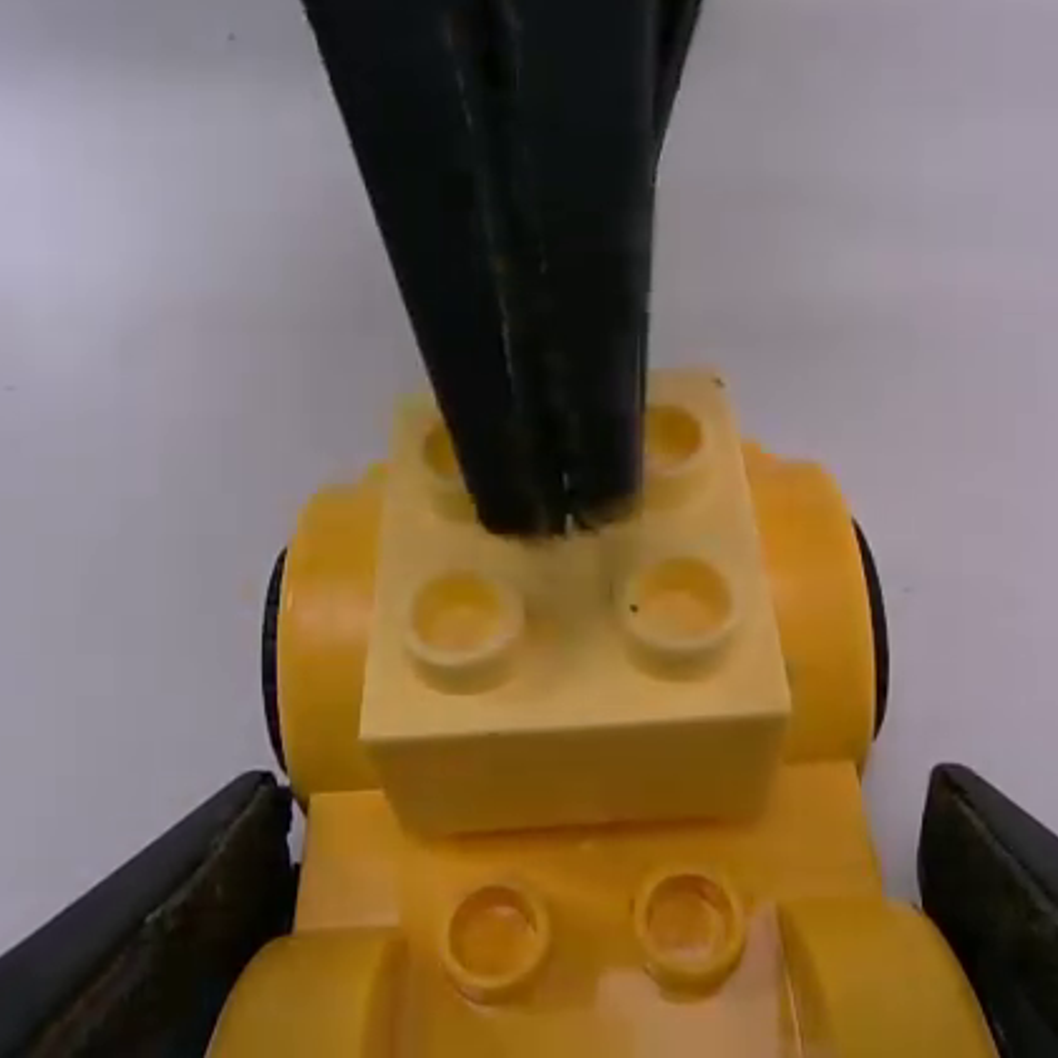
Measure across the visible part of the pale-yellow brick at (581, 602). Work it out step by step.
Actual span: about 3.2 cm
Opposite edges: (374, 614), (769, 592)
Apparent span = sqrt((769 - 374)^2 + (614 - 592)^2) = 396 px
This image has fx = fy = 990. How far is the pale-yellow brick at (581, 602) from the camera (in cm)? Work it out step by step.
Distance from the camera = focal length * actual span / apparent span = 990 * 3.2 / 396 = 8.0 cm
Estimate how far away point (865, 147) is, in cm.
19.6
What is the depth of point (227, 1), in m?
0.24
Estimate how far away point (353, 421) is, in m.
0.15
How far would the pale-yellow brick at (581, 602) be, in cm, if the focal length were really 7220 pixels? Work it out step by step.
Distance from the camera = focal length * actual span / apparent span = 7220 * 3.2 / 396 = 58.3 cm
